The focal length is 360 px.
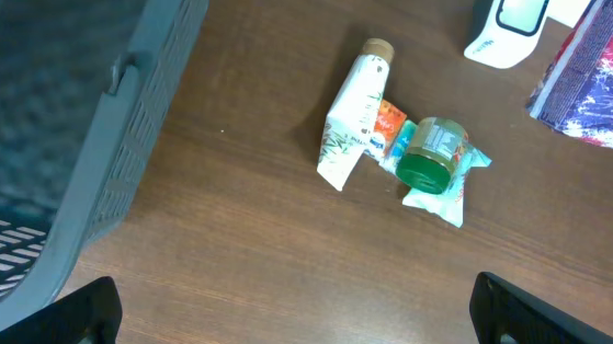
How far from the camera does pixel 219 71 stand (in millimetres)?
476

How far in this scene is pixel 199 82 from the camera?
0.468 meters

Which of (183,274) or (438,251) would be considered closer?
(183,274)

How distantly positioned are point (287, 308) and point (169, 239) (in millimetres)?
174

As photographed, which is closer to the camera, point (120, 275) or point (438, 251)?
point (120, 275)

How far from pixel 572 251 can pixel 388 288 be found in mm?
323

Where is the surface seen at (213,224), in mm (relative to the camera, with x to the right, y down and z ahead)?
(-119, 66, 451)

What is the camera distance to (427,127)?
448mm

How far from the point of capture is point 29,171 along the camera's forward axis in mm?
385

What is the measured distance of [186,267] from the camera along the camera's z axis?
43.8 centimetres

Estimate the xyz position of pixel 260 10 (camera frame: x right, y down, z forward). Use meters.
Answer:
(-0.066, -0.230, 0.501)

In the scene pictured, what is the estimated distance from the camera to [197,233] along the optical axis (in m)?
0.446

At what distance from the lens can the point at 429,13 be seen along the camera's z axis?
0.567 meters

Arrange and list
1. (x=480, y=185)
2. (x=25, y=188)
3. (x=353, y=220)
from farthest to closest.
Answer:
(x=480, y=185), (x=353, y=220), (x=25, y=188)

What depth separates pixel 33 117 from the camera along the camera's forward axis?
39.3 cm

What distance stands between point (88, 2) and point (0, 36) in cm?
10.3

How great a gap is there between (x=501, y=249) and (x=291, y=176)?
13.44 inches

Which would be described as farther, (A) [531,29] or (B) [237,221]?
(A) [531,29]

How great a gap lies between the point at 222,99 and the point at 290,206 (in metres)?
0.170

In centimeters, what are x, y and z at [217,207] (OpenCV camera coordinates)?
(-11.4, 4.6, 45.5)

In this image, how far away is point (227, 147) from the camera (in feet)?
1.532

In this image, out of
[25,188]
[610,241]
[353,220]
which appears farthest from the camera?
[610,241]

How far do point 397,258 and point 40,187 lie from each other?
452 mm
